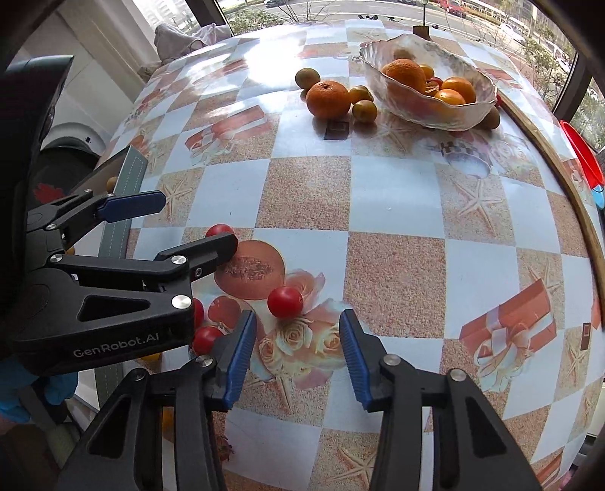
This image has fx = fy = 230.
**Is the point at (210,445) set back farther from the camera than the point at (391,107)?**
No.

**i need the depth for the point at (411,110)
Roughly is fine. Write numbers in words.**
Thirteen centimetres.

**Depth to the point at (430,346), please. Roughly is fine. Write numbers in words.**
Eleven centimetres.

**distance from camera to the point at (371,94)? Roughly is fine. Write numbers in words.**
Seventeen centimetres.

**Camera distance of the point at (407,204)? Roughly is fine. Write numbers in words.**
Fourteen centimetres.

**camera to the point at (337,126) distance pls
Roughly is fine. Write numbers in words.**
Seventeen centimetres.

